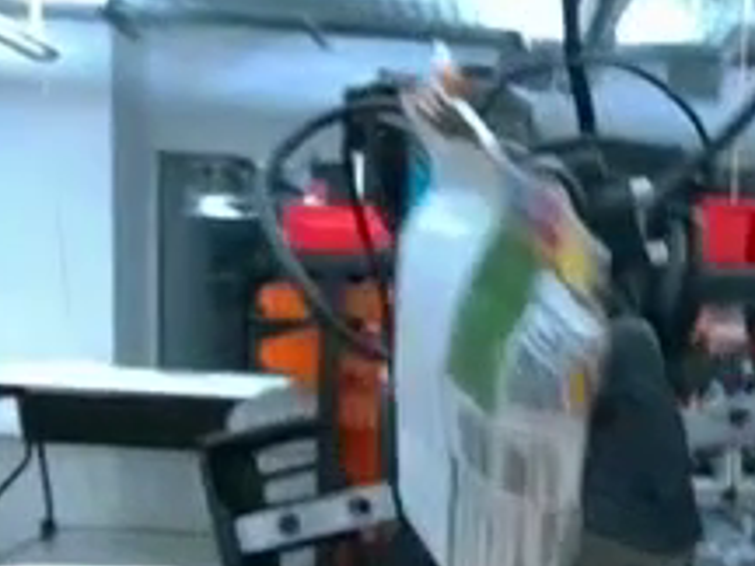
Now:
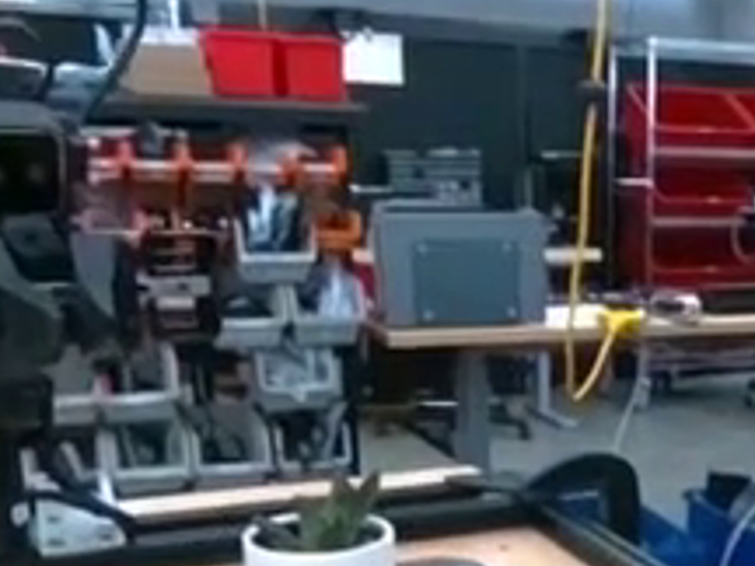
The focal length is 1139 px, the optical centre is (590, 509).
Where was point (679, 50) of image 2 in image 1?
out of view
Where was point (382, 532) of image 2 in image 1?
out of view
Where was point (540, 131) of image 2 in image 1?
out of view
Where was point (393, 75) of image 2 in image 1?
out of view
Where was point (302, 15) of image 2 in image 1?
out of view
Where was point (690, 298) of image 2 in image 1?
out of view
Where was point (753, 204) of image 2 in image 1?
out of view
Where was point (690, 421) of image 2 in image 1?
out of view
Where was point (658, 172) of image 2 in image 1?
out of view
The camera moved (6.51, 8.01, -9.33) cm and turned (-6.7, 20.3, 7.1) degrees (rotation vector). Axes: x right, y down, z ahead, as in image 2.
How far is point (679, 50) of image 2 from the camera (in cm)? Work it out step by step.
Same point in image 1: out of view, so can't triangulate
Depth by eye ≈ 511.4 cm
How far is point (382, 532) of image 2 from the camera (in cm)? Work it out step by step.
Same point in image 1: out of view, so can't triangulate
Depth by eye ≈ 58.3 cm
